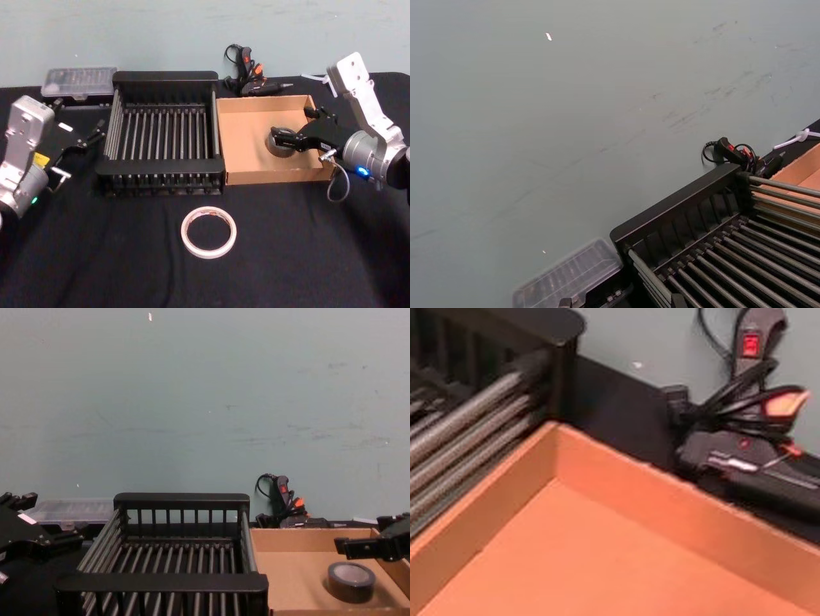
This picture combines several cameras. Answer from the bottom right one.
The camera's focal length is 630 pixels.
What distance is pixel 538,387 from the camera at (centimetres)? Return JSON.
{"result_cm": 31.6}
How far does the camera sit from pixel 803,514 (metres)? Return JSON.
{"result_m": 0.352}
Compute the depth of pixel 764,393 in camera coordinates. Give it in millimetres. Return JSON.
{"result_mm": 345}
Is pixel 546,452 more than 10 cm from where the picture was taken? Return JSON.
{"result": true}
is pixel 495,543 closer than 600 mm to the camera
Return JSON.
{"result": true}
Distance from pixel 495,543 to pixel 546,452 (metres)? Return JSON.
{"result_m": 0.055}
